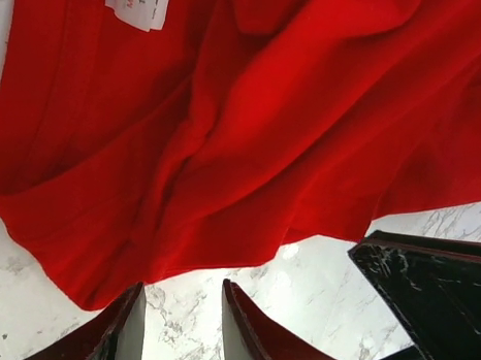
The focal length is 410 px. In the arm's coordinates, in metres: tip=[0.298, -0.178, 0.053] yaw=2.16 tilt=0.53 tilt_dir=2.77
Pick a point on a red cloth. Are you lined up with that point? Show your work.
Red cloth: at (279, 118)
Going straight down, the gripper lands at: (161, 265)
Gap right in the image: about 0.056 m
Gap up in the image: about 0.049 m
Image right, in the arm's axes = (cos(yaw), sin(yaw)) = (cos(2.16), sin(2.16)) = (-0.556, 0.831)
Image up, in the arm's axes = (-sin(yaw), cos(yaw)) = (-0.831, -0.556)
Move = gap right * image right + gap up * image up = 0.056 * (-0.556, 0.831) + 0.049 * (-0.831, -0.556) = (-0.072, 0.019) m
Goal = tip + move = (0.298, -0.178) + (-0.072, 0.019) = (0.226, -0.159) m
Distance to move = sqrt((-0.072)^2 + 0.019^2) = 0.074 m
Lined up (within 0.02 m)? 0.074 >= 0.02, so no
